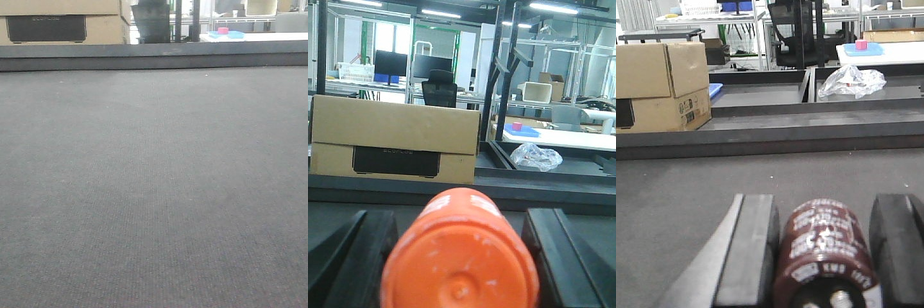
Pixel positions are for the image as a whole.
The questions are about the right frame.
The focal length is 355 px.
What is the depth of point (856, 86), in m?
1.594
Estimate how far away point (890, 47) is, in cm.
231.1
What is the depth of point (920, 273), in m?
0.081
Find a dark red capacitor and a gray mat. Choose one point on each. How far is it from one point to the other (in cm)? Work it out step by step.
Dark red capacitor: pixel (823, 251), depth: about 9.2 cm
Gray mat: pixel (666, 179), depth: about 84.1 cm
Difference in the image plane: about 38.1 cm
Depth difference = 84.1 - 9.2 = 74.9 cm
Total distance = sqrt(difference in the image plane^2 + depth difference^2) = sqrt(38.1^2 + 74.9^2) = 84.0 cm
